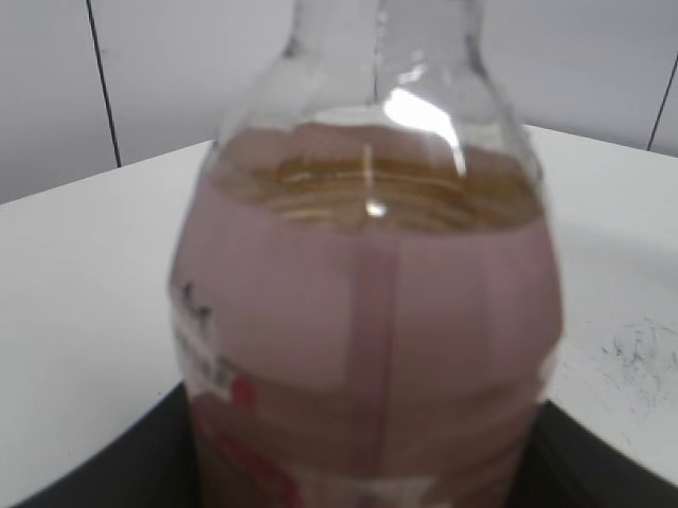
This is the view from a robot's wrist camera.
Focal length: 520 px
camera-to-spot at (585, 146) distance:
53 centimetres
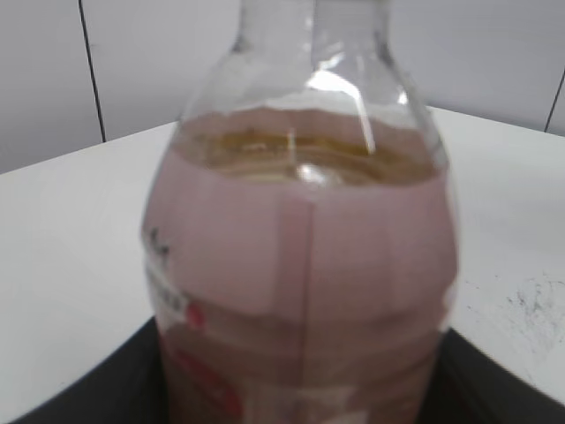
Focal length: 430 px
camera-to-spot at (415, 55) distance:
57 centimetres
